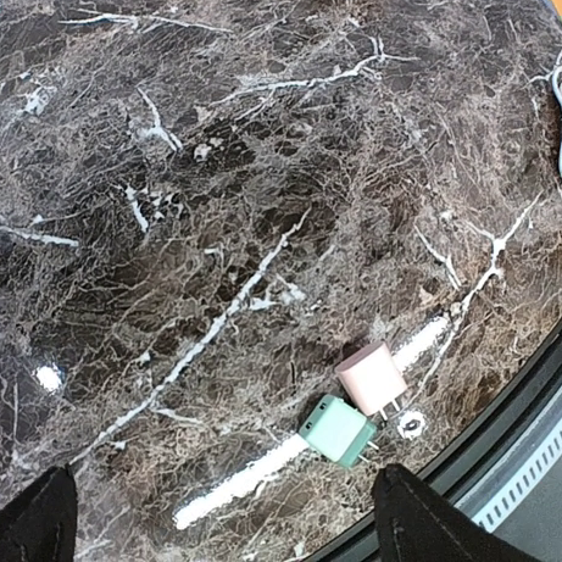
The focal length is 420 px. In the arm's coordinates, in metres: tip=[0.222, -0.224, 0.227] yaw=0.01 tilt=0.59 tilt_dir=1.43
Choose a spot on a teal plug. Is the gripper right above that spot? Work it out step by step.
Teal plug: pixel (337, 430)
Going straight down, the gripper lands at: (200, 390)
Error right in the image ≈ 0.098 m
Error up in the image ≈ -0.032 m
Image right, in the arm's axes = (cos(yaw), sin(yaw)) = (cos(0.01), sin(0.01)) = (1.000, 0.010)
Image up, in the arm's axes = (-sin(yaw), cos(yaw)) = (-0.010, 1.000)
Move = error right × image right + error up × image up = 0.098 × (1.000, 0.010) + (-0.032) × (-0.010, 1.000) = (0.098, -0.031) m
New position = tip + move = (0.222, -0.224) + (0.098, -0.031) = (0.320, -0.255) m
Length of the move = √(0.098² + (-0.031)²) = 0.103 m
Lined up (within 0.02 m)? 0.103 ≥ 0.02, so no
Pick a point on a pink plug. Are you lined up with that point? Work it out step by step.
Pink plug: pixel (369, 376)
Going straight down, the gripper lands at: (200, 390)
Error right in the image ≈ 0.124 m
Error up in the image ≈ 0.008 m
Image right, in the arm's axes = (cos(yaw), sin(yaw)) = (cos(0.01), sin(0.01)) = (1.000, 0.010)
Image up, in the arm's axes = (-sin(yaw), cos(yaw)) = (-0.010, 1.000)
Move = error right × image right + error up × image up = 0.124 × (1.000, 0.010) + 0.008 × (-0.010, 1.000) = (0.124, 0.009) m
New position = tip + move = (0.222, -0.224) + (0.124, 0.009) = (0.346, -0.215) m
Length of the move = √(0.124² + 0.009²) = 0.124 m
Lined up (within 0.02 m)? 0.124 ≥ 0.02, so no
